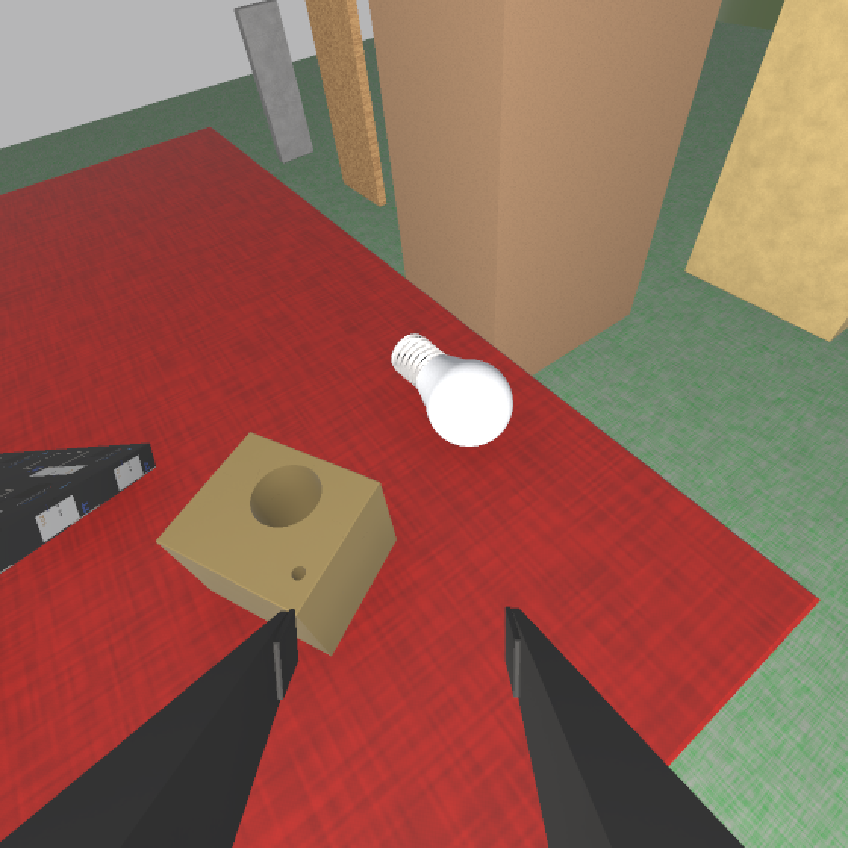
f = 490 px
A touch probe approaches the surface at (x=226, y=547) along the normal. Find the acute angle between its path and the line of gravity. about 0 deg
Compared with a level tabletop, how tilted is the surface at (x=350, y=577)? about 90 deg
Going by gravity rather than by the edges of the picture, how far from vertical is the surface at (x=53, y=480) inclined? about 56 deg
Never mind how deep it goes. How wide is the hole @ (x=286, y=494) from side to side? about 29 mm
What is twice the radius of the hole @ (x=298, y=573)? about 5 mm
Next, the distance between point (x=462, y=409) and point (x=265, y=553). about 111 mm
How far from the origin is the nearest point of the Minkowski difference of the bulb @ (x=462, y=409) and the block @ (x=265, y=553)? about 54 mm
